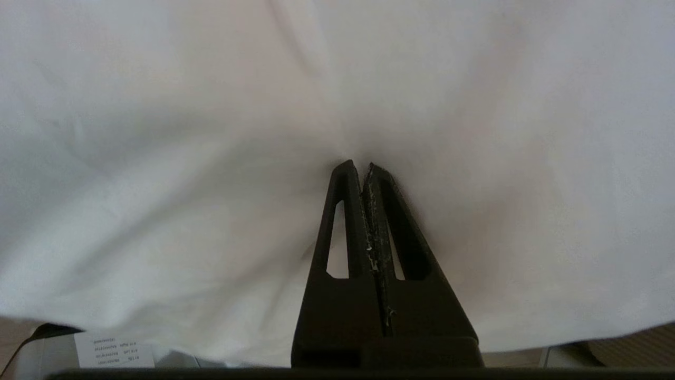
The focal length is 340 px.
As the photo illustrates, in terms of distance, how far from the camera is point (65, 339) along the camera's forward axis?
0.488 metres

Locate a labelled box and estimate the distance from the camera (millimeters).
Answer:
(114, 349), 484 millimeters

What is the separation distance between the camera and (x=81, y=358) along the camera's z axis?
0.487 meters

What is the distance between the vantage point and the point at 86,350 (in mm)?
486
